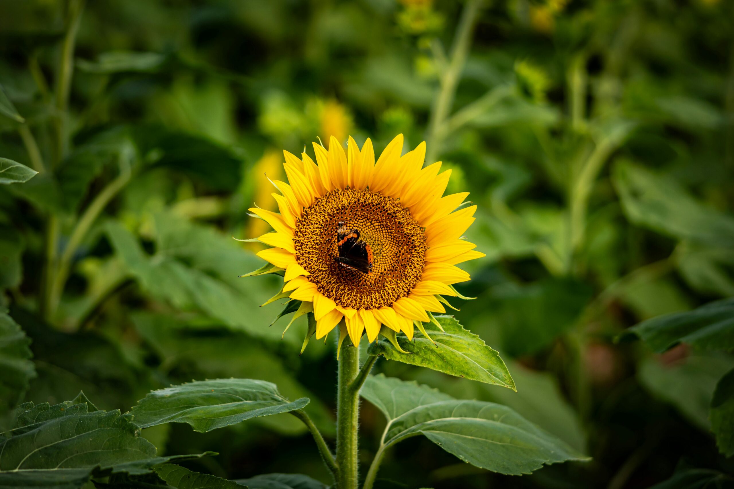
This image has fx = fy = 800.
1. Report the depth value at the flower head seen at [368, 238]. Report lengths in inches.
22.3 inches
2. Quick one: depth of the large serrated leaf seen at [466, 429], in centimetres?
55.6 centimetres
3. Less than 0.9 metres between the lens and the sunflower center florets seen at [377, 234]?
yep
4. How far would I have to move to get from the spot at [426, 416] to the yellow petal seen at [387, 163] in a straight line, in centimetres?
18.5 centimetres
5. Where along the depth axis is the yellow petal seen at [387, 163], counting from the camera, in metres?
0.561 metres
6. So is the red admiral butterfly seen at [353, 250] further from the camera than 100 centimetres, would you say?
nope
